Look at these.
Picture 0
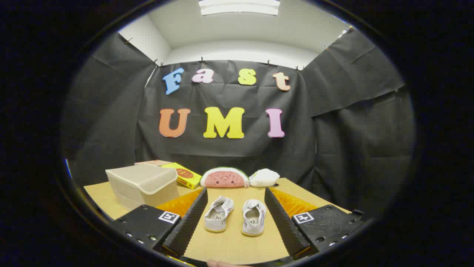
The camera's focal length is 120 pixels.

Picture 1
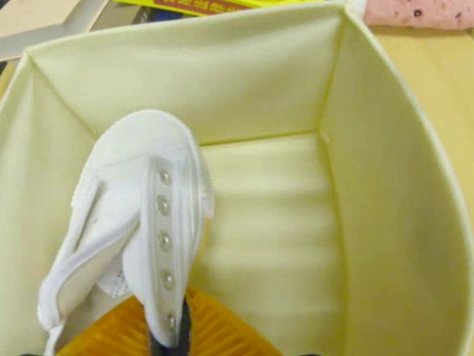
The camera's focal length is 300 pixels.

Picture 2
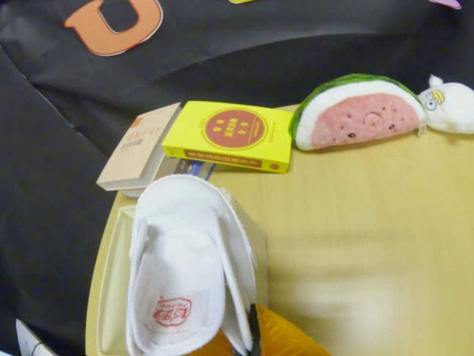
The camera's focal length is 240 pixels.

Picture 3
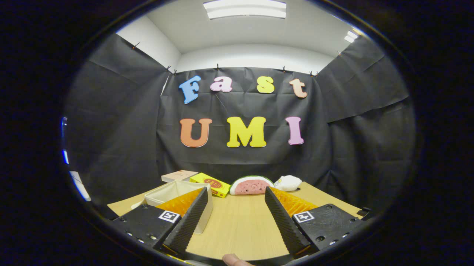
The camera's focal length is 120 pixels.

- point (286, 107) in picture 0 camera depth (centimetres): 106.1
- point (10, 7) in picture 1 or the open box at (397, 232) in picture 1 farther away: point (10, 7) in picture 1
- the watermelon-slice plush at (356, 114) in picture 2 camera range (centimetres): 38.8
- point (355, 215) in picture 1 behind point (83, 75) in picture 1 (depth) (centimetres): 4.8
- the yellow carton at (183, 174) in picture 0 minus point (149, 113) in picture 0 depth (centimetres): -29.2
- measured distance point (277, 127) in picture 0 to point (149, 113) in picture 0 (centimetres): 128.9
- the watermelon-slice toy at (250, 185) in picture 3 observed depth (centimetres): 69.1
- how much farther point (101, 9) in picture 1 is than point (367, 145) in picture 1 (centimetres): 9.8
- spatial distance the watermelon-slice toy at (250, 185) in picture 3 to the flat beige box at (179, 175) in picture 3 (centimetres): 50.4
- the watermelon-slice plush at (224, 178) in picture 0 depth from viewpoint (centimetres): 65.4
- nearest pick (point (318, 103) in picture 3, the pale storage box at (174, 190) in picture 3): pale storage box at (174, 190) in picture 3
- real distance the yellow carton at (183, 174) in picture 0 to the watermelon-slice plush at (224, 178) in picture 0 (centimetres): 27.0
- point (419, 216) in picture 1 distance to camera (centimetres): 11.4
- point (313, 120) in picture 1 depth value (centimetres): 24.6
